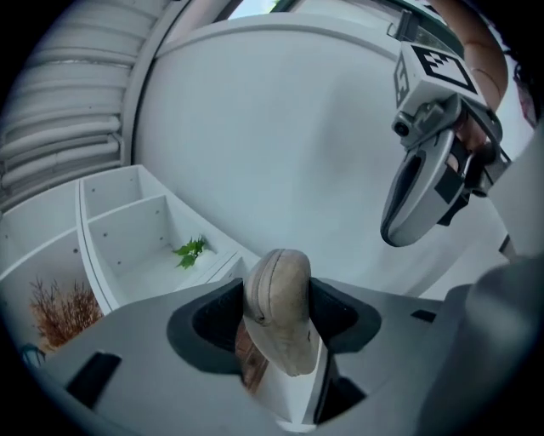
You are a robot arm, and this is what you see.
### At what distance from the camera does point (314, 143) appear?
336 mm

### At what distance from the camera does point (387, 158) appear?
272 mm

### At what distance from the camera does point (226, 137) appear?
425 mm

### At what distance from the camera does point (278, 289) appear?
68 mm

### At what distance from the camera does point (322, 181) appear?
364 mm

